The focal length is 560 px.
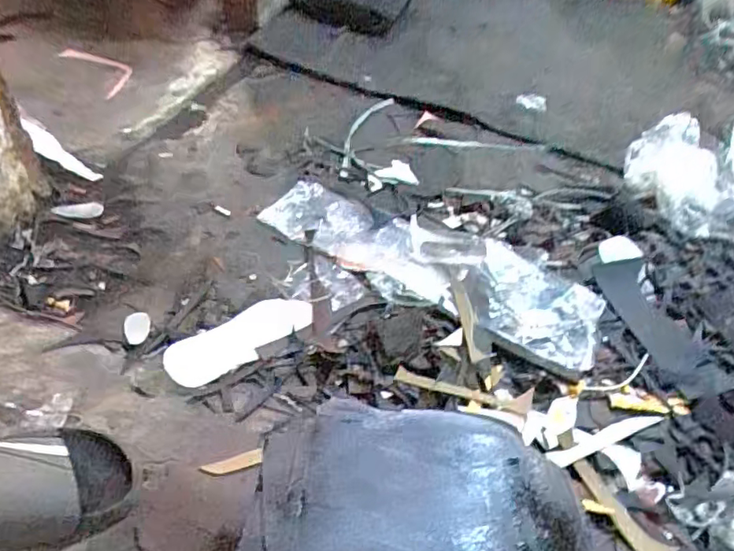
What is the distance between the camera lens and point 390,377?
2.379 ft

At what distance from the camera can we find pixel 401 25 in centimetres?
139.3

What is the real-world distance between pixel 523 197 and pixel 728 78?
0.891 meters

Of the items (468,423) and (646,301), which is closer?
(468,423)

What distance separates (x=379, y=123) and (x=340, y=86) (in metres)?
0.154

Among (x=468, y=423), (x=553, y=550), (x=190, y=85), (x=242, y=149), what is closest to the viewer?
(x=553, y=550)

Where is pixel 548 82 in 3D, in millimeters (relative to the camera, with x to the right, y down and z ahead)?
(399, -425, 1221)

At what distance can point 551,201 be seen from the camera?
3.253 ft

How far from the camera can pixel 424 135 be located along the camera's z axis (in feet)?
3.686

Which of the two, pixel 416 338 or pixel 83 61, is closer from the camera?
pixel 416 338

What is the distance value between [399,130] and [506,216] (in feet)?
1.082

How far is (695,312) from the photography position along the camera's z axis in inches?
31.41

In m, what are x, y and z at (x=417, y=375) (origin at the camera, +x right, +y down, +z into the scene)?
(0.065, 0.129, 0.720)

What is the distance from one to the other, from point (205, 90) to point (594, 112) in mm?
880

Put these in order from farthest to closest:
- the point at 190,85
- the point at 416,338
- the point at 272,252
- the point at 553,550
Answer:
the point at 190,85 > the point at 272,252 > the point at 416,338 > the point at 553,550

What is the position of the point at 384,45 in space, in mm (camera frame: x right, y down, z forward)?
(43, -558, 1344)

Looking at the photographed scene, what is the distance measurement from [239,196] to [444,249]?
1.213 ft

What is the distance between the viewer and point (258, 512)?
448mm

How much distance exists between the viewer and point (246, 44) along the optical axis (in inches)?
52.54

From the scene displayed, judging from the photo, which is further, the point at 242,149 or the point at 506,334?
the point at 242,149

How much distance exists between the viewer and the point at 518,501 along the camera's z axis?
1.559 feet

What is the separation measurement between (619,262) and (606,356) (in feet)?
0.613

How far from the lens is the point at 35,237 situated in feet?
2.789
